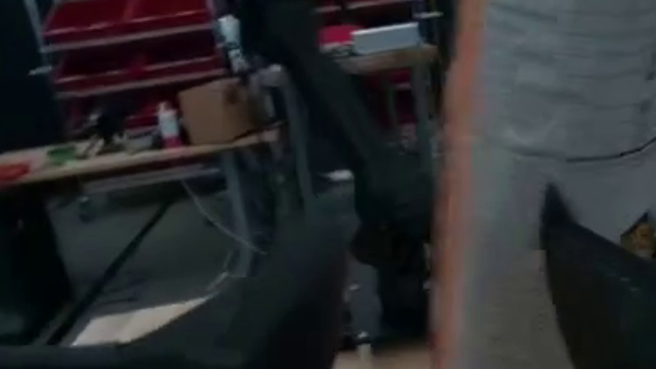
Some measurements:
to get to the box at <573, 45>, which way does the gripper go and how far on each axis
(in cm) Reply in plain English. I'd say 2.0 centimetres to the right, 4.0 centimetres up and 0.3 centimetres forward.
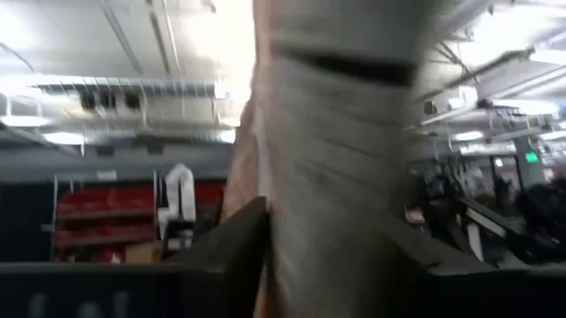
to get to the box at <346, 177>, which way does the gripper go and how far on each axis
(in cm) Reply in plain English. I'd say 0.7 centimetres to the right, 2.4 centimetres up and 2.3 centimetres back.
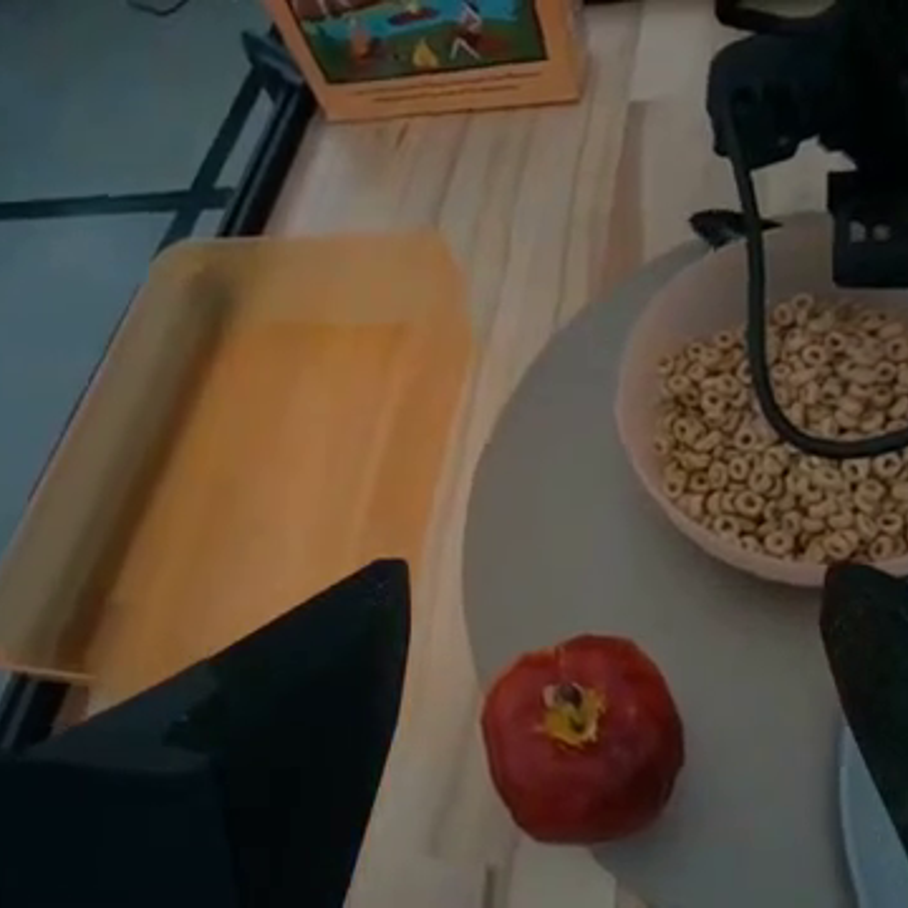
to get to the red apple at <581, 740>, which way does the gripper go and how far on each axis
(in cm) Reply in plain English. I'd say 0.3 centimetres to the left, 12.2 centimetres down and 12.4 centimetres forward.
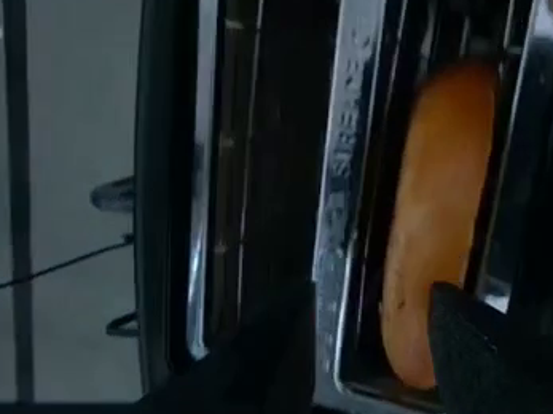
to get to the bagel at <435, 222>, which way does the gripper go and how far on each axis
(in cm) Reply in plain English. I'd say 1.0 centimetres to the right, 1.9 centimetres up and 0.3 centimetres forward.
